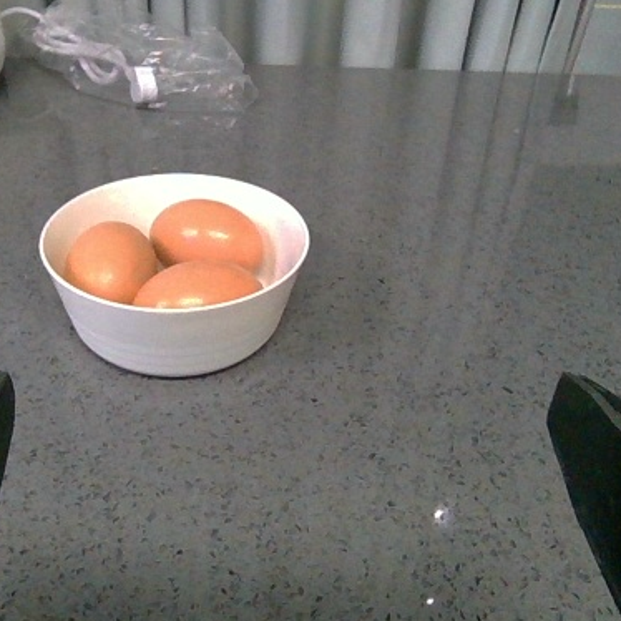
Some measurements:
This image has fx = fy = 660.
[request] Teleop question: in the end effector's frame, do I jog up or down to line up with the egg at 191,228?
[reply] To aim directly at the egg at 191,228, the end effector must shift, in its own frame, down.
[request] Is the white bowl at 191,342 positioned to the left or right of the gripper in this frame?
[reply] left
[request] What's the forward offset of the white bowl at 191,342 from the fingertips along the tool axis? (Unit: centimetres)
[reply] Still 12.8 cm.
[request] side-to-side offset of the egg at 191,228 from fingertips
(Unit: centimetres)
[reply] About 2.1 cm left.
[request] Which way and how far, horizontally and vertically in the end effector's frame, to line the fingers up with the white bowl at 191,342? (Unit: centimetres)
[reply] Move the gripper 1.8 cm left and 9.3 cm down.
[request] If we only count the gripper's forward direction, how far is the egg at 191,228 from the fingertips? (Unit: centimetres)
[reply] About 20.2 cm, forward only.
